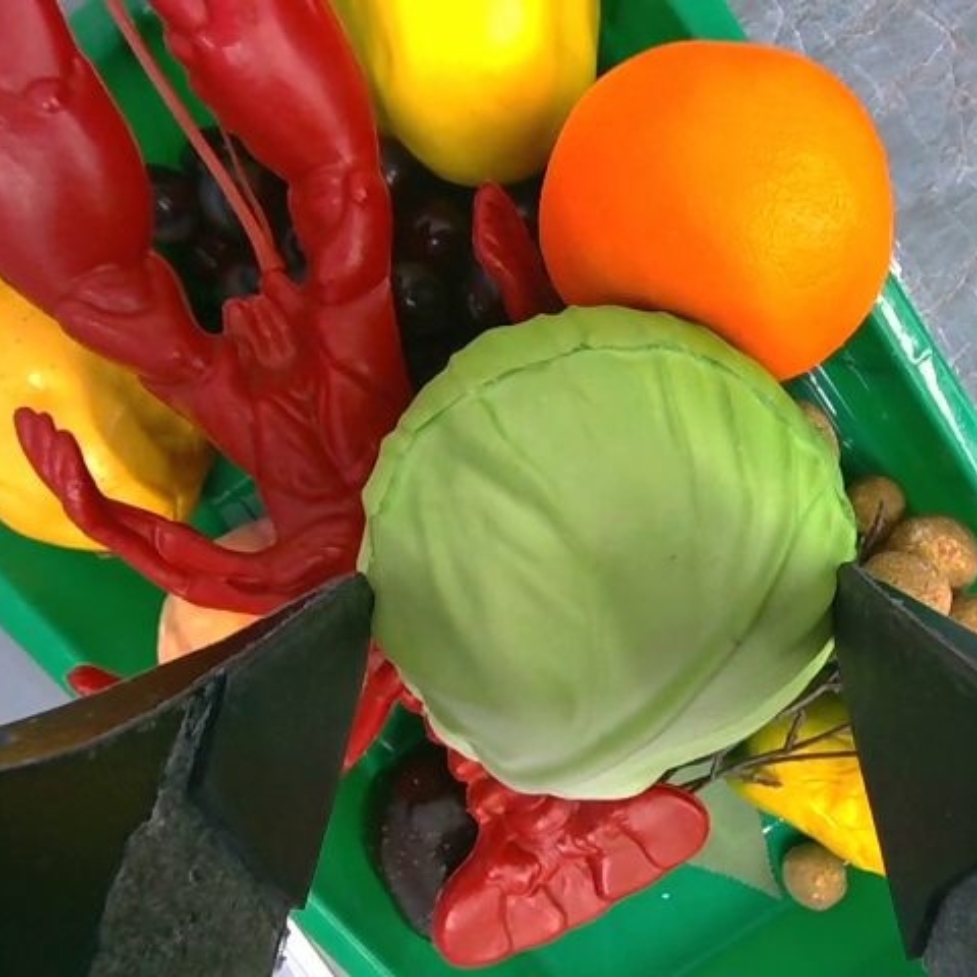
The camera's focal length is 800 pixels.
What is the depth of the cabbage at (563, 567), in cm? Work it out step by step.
Physical size: about 8.7 cm
Edges: (399, 671), (802, 417)
Apparent size = sqrt((802 - 399)^2 + (671 - 417)^2) = 476 px
Depth = focal length * physical size / apparent size = 800 * 8.7 / 476 = 14.6 cm
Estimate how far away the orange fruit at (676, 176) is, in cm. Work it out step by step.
Physical size: about 7.2 cm
Edges: (561, 135), (889, 252)
Apparent size = sqrt((889 - 561)^2 + (252 - 135)^2) = 348 px
Depth = focal length * physical size / apparent size = 800 * 7.2 / 348 = 16.6 cm
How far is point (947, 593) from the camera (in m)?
0.216
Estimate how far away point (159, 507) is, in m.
0.210
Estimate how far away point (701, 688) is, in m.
0.140
